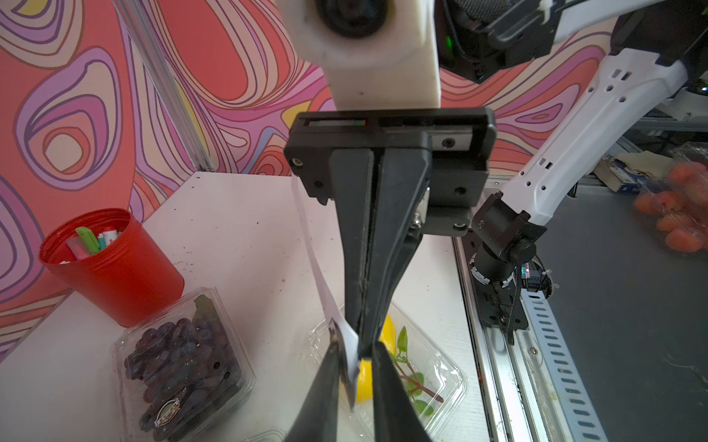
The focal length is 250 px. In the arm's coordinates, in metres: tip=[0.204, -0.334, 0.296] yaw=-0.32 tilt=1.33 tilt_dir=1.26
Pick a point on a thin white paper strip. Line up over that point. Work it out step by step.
Thin white paper strip: at (346, 341)
Spot straight below the gripper: (355, 356)
Error right in the image ~ -0.003 m
Error up in the image ~ 0.001 m
Image right, in the arm's axes = (cos(yaw), sin(yaw)) = (cos(-0.32), sin(-0.32)) = (0.949, -0.315)
Image up, in the arm's axes = (-sin(yaw), cos(yaw)) = (0.315, 0.949)
Move = error right * image right + error up * image up = -0.003 * (0.949, -0.315) + 0.001 * (0.315, 0.949) = (-0.003, 0.002) m
Target = tip + move = (0.204, -0.334) + (-0.003, 0.002) = (0.201, -0.332) m
Distance to move = sqrt((-0.003)**2 + 0.002**2) = 0.004 m
Lined up before the move (within 0.02 m)? 0.004 < 0.02, so yes
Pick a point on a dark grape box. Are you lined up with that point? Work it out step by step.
Dark grape box: at (229, 343)
Spot straight below the gripper: (355, 356)
Error right in the image ~ -0.171 m
Error up in the image ~ 0.106 m
Image right, in the arm's axes = (cos(yaw), sin(yaw)) = (cos(-0.32), sin(-0.32)) = (0.949, -0.315)
Image up, in the arm's axes = (-sin(yaw), cos(yaw)) = (0.315, 0.949)
Move = error right * image right + error up * image up = -0.171 * (0.949, -0.315) + 0.106 * (0.315, 0.949) = (-0.129, 0.154) m
Target = tip + move = (0.204, -0.334) + (-0.129, 0.154) = (0.075, -0.180) m
Distance to move = sqrt((-0.129)**2 + 0.154**2) = 0.201 m
Lined up (within 0.02 m)? 0.201 >= 0.02, so no
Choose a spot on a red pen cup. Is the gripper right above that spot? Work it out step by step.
Red pen cup: at (115, 275)
Spot straight below the gripper: (355, 356)
Error right in the image ~ -0.343 m
Error up in the image ~ 0.173 m
Image right, in the arm's axes = (cos(yaw), sin(yaw)) = (cos(-0.32), sin(-0.32)) = (0.949, -0.315)
Image up, in the arm's axes = (-sin(yaw), cos(yaw)) = (0.315, 0.949)
Move = error right * image right + error up * image up = -0.343 * (0.949, -0.315) + 0.173 * (0.315, 0.949) = (-0.271, 0.272) m
Target = tip + move = (0.204, -0.334) + (-0.271, 0.272) = (-0.067, -0.062) m
Distance to move = sqrt((-0.271)**2 + 0.272**2) = 0.384 m
Lined up (within 0.02 m)? 0.384 >= 0.02, so no
